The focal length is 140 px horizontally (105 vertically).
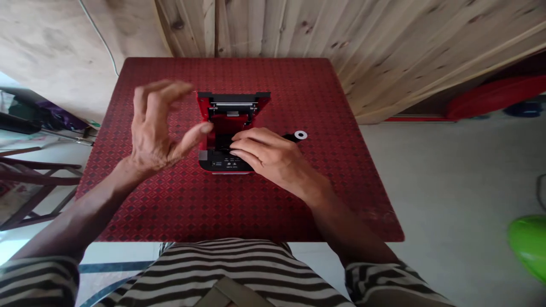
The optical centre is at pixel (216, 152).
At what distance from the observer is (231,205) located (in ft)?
1.010

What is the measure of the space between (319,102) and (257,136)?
1.236 ft

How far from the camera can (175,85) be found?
0.141 meters

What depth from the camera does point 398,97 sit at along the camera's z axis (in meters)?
0.863

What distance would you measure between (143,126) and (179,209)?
25.8 centimetres

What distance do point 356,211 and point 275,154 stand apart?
1.114 feet

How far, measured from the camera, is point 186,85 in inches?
5.72

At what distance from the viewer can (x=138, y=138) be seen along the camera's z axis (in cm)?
15.6

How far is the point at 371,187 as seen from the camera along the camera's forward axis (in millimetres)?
333

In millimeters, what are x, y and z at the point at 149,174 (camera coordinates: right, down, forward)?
(-93, 40, 189)

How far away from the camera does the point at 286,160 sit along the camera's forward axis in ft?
0.544

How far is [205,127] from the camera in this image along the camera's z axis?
155mm

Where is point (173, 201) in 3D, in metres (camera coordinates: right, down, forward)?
(-0.098, 0.148, 0.310)

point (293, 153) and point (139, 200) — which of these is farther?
point (139, 200)

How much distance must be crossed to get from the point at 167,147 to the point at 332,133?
0.439 m

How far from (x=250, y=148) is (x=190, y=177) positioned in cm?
20.4

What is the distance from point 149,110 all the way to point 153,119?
0.012m

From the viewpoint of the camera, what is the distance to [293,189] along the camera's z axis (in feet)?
0.608

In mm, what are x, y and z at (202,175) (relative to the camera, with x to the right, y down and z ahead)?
(-35, 74, 330)
